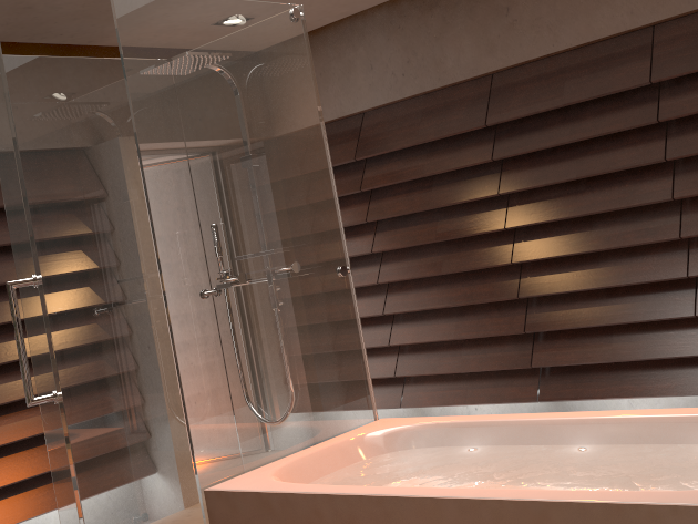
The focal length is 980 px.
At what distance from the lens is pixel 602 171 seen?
189 inches

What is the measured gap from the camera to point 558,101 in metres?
4.93

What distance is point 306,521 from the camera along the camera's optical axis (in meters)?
3.01

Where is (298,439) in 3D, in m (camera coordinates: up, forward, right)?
(-0.65, 3.67, -0.18)

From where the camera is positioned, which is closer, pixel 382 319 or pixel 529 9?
pixel 529 9

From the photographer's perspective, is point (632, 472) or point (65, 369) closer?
point (632, 472)

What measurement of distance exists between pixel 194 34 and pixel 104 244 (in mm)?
1101

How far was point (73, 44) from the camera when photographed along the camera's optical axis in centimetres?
549

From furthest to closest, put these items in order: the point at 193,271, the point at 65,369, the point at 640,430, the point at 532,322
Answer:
the point at 532,322 → the point at 65,369 → the point at 193,271 → the point at 640,430

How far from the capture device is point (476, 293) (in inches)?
215

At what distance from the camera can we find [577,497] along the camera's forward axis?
2367 mm

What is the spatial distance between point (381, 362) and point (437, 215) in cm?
102

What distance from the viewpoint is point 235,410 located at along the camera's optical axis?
137 inches

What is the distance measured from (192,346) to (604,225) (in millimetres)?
2422

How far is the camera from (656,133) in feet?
15.3

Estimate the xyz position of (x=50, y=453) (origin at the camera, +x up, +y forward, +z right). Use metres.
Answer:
(-0.71, 3.81, -1.11)

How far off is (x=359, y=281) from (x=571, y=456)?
120 inches

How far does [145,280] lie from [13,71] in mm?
1015

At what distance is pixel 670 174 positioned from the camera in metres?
4.63

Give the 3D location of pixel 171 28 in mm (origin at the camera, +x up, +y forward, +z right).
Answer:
(823, 3477, -623)

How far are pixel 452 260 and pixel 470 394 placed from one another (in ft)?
2.52

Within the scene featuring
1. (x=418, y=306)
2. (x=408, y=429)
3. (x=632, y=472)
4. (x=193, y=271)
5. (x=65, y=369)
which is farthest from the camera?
(x=418, y=306)

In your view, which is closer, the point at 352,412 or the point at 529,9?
the point at 352,412
